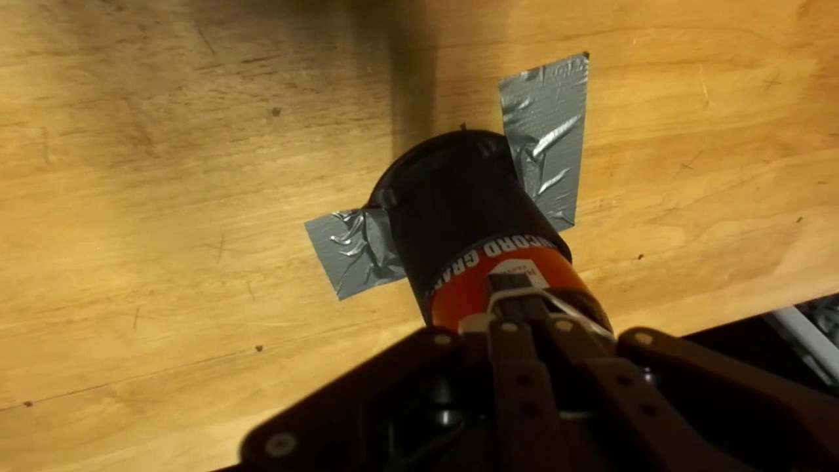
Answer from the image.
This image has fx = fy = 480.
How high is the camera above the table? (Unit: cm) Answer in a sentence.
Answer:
The camera is at 20.5 cm.
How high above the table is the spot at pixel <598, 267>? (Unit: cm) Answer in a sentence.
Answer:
It's 0.0 cm up.
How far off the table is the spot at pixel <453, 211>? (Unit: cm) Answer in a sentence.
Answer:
Its height is 4.0 cm.
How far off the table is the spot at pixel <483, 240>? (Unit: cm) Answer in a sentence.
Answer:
It's 6.4 cm up.
